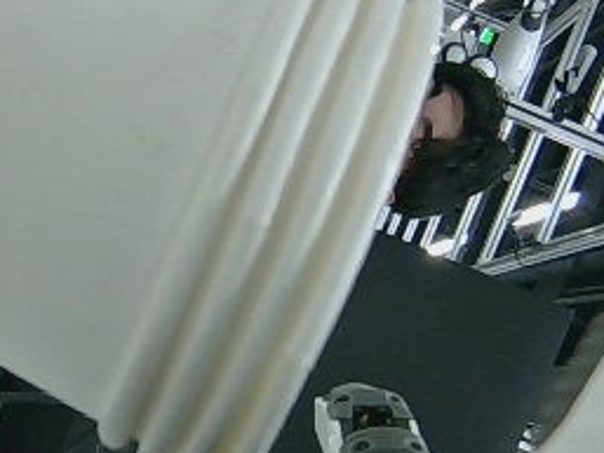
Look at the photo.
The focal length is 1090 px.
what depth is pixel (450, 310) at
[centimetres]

71.4 centimetres

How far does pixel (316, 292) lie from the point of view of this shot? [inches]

5.2 inches

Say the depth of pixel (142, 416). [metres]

0.141 metres

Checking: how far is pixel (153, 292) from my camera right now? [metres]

0.131 metres

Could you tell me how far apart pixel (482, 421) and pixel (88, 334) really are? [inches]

23.4 inches

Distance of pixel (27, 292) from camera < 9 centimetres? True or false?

False

